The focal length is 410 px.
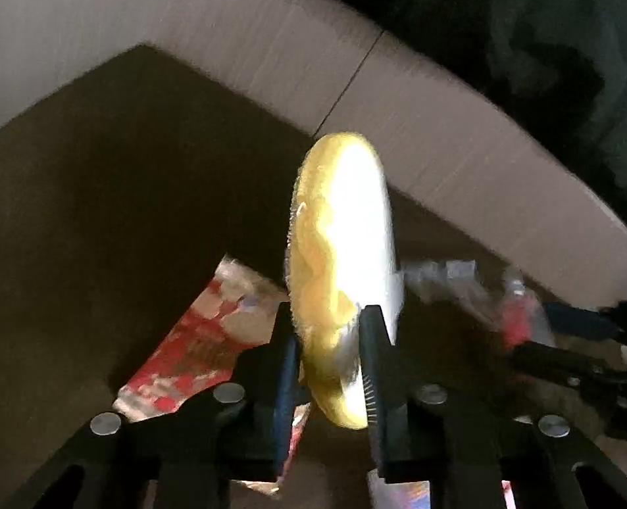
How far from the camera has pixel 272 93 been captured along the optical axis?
0.29 metres

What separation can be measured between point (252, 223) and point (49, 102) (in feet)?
0.47

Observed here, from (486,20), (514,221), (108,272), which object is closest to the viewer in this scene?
(108,272)

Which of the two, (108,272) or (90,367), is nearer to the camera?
(90,367)

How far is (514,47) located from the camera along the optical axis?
8.15 inches

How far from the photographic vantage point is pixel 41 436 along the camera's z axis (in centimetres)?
11.0

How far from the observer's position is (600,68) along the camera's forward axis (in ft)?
0.64

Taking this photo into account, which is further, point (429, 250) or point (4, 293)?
point (429, 250)

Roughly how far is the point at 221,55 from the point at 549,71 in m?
0.24

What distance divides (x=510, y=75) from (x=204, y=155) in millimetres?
203

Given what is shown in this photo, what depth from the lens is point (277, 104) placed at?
29.9 centimetres

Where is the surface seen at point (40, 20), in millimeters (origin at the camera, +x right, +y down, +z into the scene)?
(-278, -222, 284)

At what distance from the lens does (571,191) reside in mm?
284

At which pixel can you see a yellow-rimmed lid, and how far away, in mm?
(343, 265), 97 mm

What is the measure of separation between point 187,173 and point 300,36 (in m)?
0.13

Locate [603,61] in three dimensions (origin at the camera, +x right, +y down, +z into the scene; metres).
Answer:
(0.191, -0.121, 0.192)

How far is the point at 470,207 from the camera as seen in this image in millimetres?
319

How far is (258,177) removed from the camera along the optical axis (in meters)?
0.24
